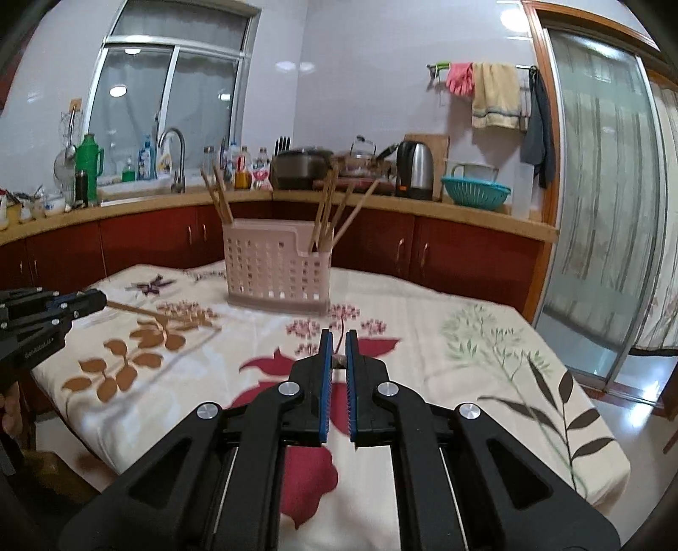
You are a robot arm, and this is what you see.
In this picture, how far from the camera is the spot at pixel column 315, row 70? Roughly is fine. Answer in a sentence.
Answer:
The distance from the camera to the spot at pixel column 315, row 70 is 1.53 metres.
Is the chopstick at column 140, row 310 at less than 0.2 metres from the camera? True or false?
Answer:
False
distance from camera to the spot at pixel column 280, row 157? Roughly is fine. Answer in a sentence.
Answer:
The camera depth at the spot at pixel column 280, row 157 is 1.27 metres.
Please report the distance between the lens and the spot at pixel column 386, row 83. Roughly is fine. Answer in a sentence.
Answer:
The distance from the camera to the spot at pixel column 386, row 83 comes out to 1.24 metres.
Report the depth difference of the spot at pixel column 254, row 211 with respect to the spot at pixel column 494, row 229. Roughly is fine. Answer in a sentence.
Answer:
The additional distance from the camera to the spot at pixel column 254, row 211, beyond the spot at pixel column 494, row 229, is 0.53 metres.
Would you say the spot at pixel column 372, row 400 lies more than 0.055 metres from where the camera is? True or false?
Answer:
True
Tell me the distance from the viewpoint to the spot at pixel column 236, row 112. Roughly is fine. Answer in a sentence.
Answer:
Looking through the camera, the spot at pixel column 236, row 112 is about 1.49 metres away.
